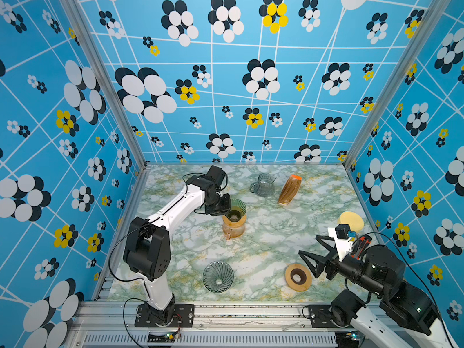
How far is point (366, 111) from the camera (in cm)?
100.5
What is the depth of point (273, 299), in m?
0.789
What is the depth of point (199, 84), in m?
0.918
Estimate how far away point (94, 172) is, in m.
0.851
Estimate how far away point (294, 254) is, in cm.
89.6
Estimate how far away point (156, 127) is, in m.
1.082
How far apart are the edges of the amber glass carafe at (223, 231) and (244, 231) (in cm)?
9.8
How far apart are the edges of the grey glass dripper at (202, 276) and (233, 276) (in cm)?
11.1
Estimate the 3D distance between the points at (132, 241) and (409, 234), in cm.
99.6
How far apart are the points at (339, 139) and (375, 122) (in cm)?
17.5
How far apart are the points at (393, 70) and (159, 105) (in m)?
1.003
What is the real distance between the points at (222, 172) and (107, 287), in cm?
64.5
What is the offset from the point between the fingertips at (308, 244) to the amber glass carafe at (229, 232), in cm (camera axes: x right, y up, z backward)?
-24.3, -3.5, -30.5
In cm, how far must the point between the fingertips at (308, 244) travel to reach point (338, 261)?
10.3
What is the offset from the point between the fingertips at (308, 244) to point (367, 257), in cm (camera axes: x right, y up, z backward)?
7.2, 2.1, 17.2
